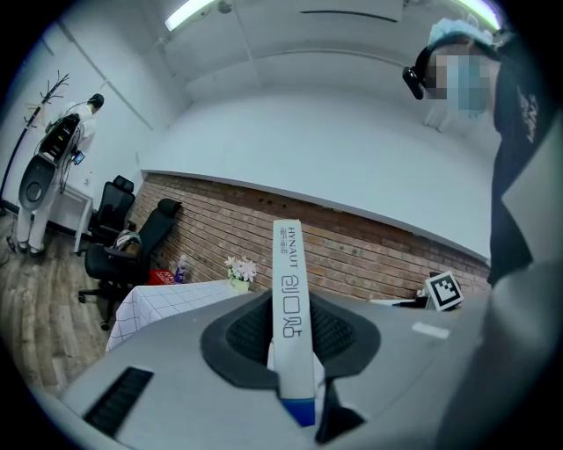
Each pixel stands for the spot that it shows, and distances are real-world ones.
[request] From the spot at (245, 115), how far is the spot at (318, 156)?
[reply] about 105.8 cm
[request] Quick sanity check: the spot at (245, 115) more than 250 cm out from the camera?
[reply] no
[request] Which is at less depth: the spot at (190, 166) or the spot at (368, 150)?
[reply] the spot at (368, 150)
